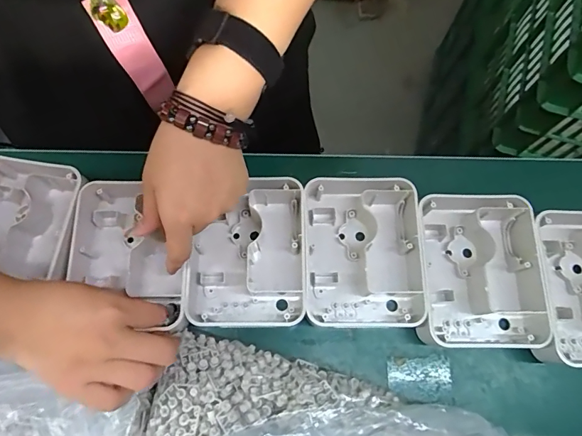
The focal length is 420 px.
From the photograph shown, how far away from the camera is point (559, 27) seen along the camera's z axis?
54.3cm

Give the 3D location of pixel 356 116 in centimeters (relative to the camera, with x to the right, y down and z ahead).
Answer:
(21.3, -33.3, 137.6)

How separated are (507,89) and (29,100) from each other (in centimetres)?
65.8

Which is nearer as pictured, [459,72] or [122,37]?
[122,37]

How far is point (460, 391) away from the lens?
0.36 m

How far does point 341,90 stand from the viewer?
4.498 feet

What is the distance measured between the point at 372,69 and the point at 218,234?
3.740 feet

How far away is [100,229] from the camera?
1.269 ft

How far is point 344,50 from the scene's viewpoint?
4.408 ft

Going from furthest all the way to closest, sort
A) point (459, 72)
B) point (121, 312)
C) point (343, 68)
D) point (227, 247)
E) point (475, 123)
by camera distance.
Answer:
point (343, 68) > point (459, 72) > point (475, 123) > point (227, 247) > point (121, 312)

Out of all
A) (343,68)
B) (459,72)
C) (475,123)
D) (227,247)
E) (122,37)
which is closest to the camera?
(122,37)

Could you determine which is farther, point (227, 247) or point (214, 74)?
point (227, 247)

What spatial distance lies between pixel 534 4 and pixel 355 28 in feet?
2.43

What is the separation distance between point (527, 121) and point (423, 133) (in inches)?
21.24

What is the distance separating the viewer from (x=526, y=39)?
647mm

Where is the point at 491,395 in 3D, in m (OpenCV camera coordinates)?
(0.171, 0.152, 0.362)

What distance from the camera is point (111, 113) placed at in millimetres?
391

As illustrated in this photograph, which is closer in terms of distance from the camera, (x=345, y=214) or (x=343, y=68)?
(x=345, y=214)

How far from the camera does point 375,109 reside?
1371 mm

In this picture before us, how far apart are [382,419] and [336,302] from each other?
0.12 metres

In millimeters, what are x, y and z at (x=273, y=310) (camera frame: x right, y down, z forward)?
(-16, 83, 376)

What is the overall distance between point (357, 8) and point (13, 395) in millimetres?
1333

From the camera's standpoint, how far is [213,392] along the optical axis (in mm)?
309
